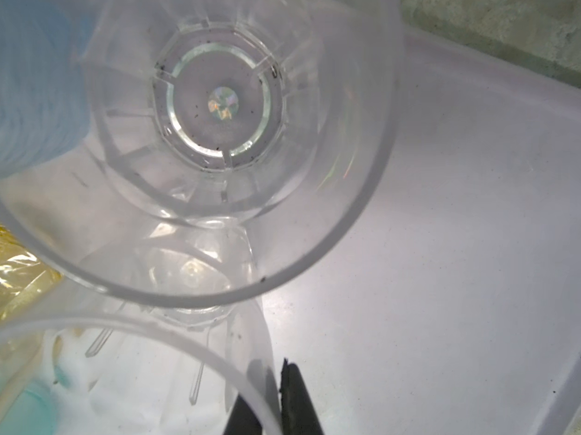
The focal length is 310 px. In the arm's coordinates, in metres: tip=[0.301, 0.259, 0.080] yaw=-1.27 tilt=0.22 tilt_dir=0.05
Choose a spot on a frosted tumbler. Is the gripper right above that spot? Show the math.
Frosted tumbler: pixel (231, 40)
Where the gripper would land: (258, 269)
Offset right in the picture ≈ -0.010 m
Offset up in the picture ≈ 0.103 m
Picture right, in the arm's axes = (cos(yaw), sin(yaw)) = (cos(-1.27), sin(-1.27)) = (0.296, -0.955)
Picture up, in the arm's axes = (-sin(yaw), cos(yaw)) = (0.955, 0.296)
Move = offset right * picture right + offset up * picture up = -0.010 * (0.296, -0.955) + 0.103 * (0.955, 0.296) = (0.095, 0.040) m
Target = tip + move = (0.301, 0.259) + (0.095, 0.040) = (0.396, 0.299) m
Length of the move = sqrt(0.095^2 + 0.040^2) = 0.103 m
Lined up (within 0.02 m)? 0.103 >= 0.02, so no
